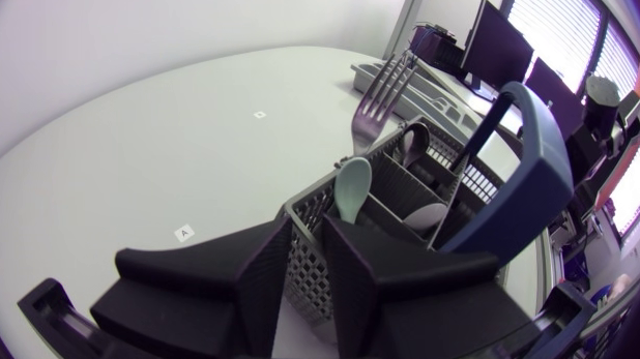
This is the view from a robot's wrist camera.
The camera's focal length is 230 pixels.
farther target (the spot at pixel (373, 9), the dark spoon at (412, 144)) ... The spot at pixel (373, 9)
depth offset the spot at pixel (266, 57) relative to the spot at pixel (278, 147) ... 23 centimeters
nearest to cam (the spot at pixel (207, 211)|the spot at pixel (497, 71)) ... The spot at pixel (207, 211)
